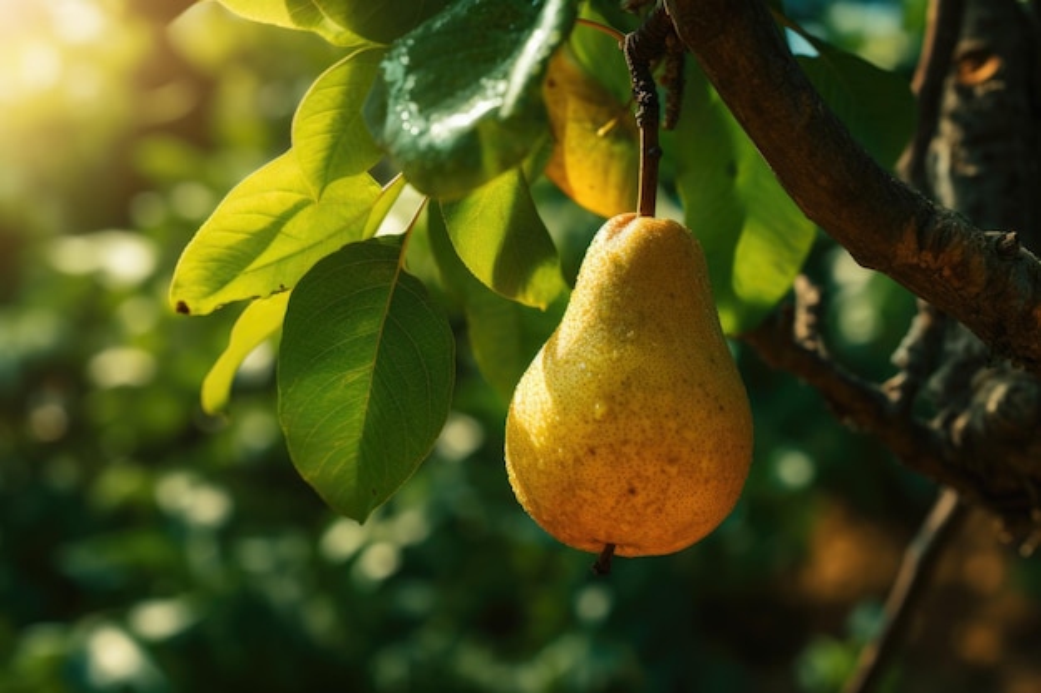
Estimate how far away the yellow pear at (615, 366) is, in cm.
53.3
